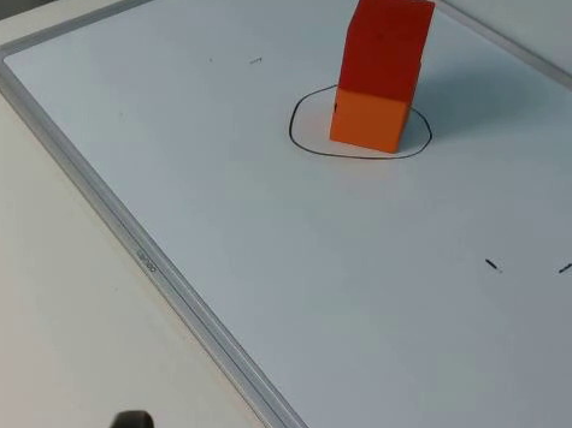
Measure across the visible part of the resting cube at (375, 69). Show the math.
Real span: about 5.2 cm
Edge pixels: (342, 62), (417, 79)
Apparent span = sqrt((417 - 342)^2 + (79 - 62)^2) = 77 px
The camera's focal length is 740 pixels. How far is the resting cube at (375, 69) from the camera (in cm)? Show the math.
Distance = focal length * real span / apparent span = 740 * 5.2 / 77 = 50.0 cm
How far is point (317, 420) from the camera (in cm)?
41.7
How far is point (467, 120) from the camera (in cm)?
57.9
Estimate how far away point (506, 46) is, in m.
0.642
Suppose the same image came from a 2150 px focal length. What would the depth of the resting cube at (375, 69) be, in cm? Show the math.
Distance = focal length * real span / apparent span = 2150 * 5.2 / 77 = 145.2 cm
